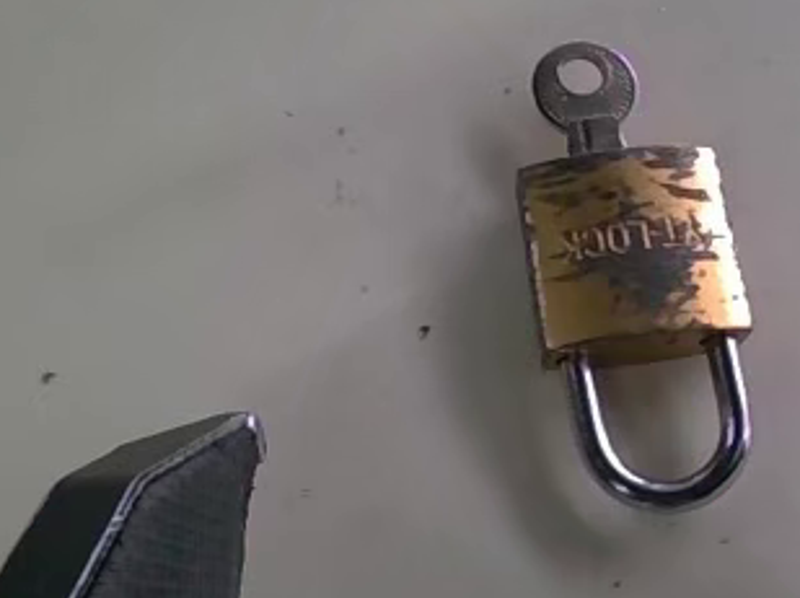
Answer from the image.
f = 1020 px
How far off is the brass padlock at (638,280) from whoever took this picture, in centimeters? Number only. 11.4
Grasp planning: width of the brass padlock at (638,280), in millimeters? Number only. 23
